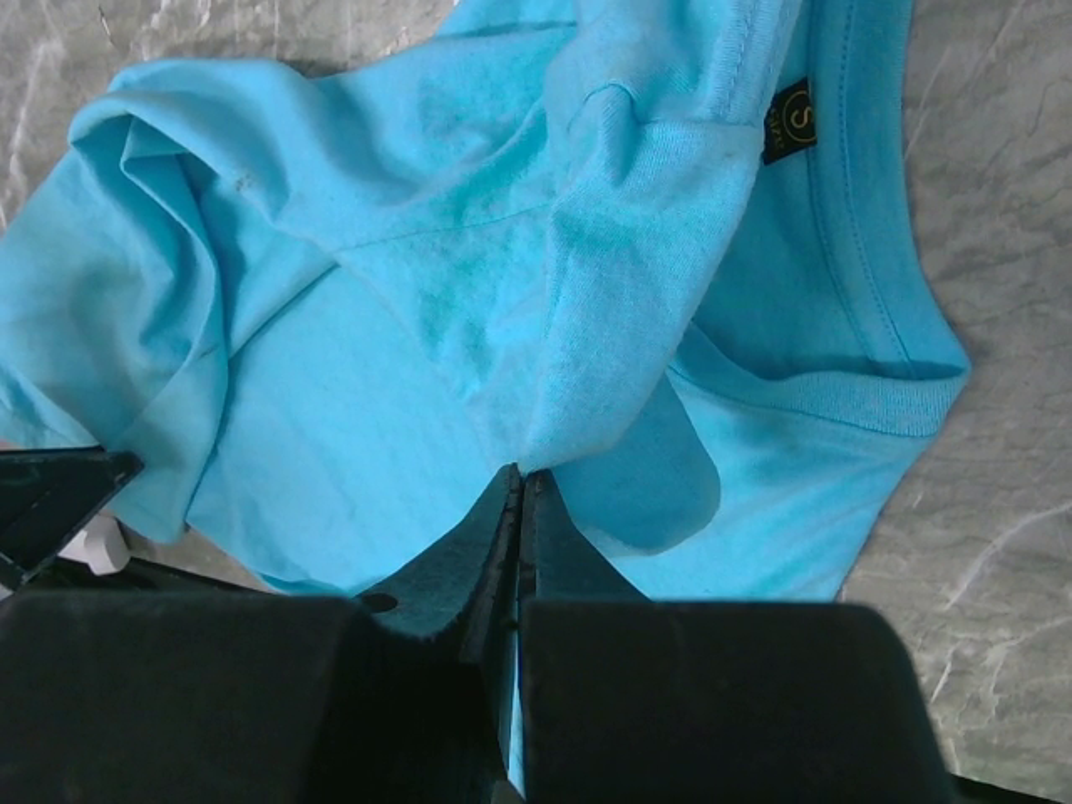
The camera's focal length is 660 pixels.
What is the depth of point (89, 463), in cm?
35.4
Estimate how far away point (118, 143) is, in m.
0.256
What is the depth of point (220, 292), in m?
0.295
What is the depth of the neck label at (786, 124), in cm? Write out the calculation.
True size ≈ 1.7 cm
Endpoints: (783, 91), (790, 155)
Size in the image = √((790 − 783)² + (155 − 91)²) = 64 px
Distance from the camera = focal length × true size / size in the image = 660 × 1.7 / 64 = 17.5 cm
